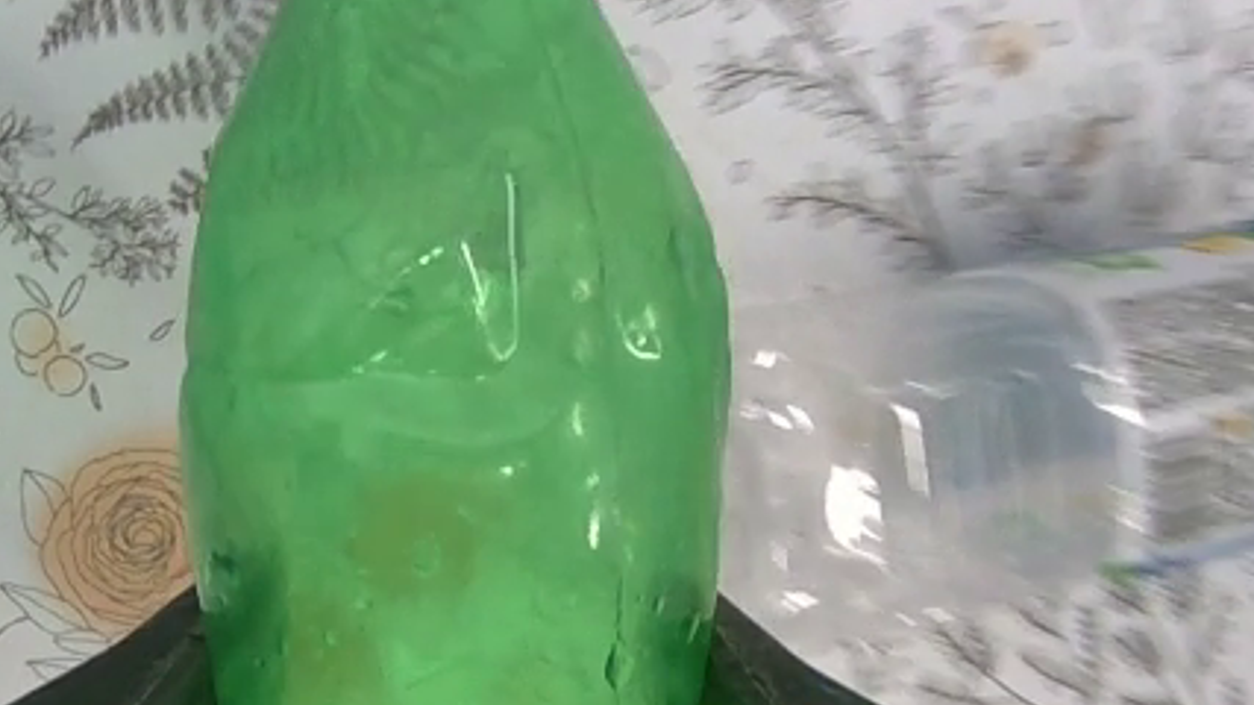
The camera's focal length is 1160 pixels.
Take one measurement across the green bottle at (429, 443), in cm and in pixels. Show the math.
True size ≈ 5.0 cm
Edges: (186, 443), (723, 443)
Size in pixels = 723 − 186 = 537 px
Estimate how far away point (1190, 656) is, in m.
0.285
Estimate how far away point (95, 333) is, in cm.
23.6
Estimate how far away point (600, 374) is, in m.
0.097
